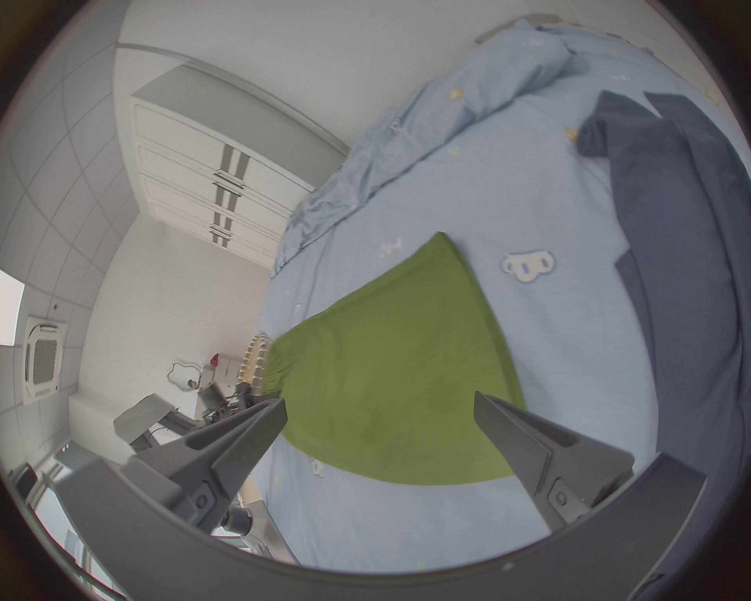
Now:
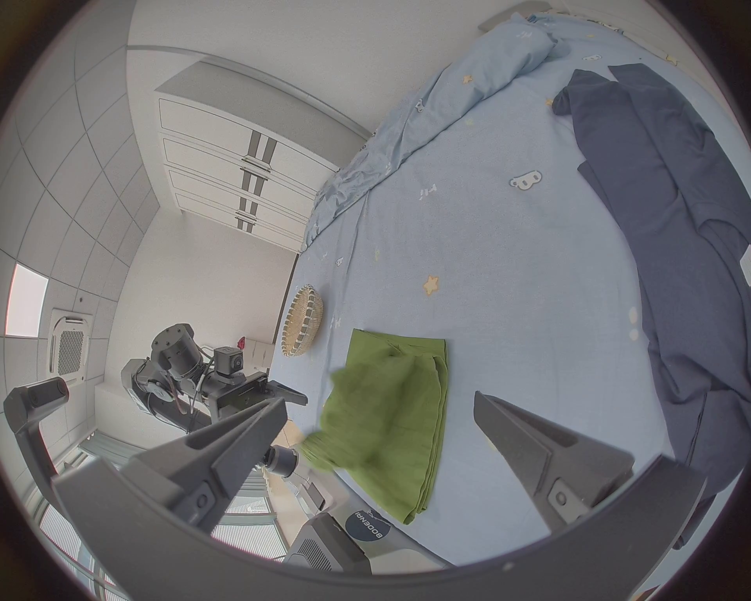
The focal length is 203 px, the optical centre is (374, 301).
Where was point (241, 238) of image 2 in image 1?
[216, 252]
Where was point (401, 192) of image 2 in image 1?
[363, 238]
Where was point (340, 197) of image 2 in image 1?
[306, 227]
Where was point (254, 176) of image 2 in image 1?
[227, 192]
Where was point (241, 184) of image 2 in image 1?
[215, 198]
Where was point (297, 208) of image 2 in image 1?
[271, 227]
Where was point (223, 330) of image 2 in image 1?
[196, 345]
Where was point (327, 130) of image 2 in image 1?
[305, 146]
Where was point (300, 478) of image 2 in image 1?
[256, 539]
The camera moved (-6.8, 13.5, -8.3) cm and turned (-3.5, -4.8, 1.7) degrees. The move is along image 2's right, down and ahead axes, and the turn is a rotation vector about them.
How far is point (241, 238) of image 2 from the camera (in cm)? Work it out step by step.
In image 1: (216, 252)
Lens distortion: too large to triangulate
Depth ≈ 291.5 cm
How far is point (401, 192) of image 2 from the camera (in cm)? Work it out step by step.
In image 1: (363, 238)
Lens distortion: too large to triangulate
Depth ≈ 52.9 cm
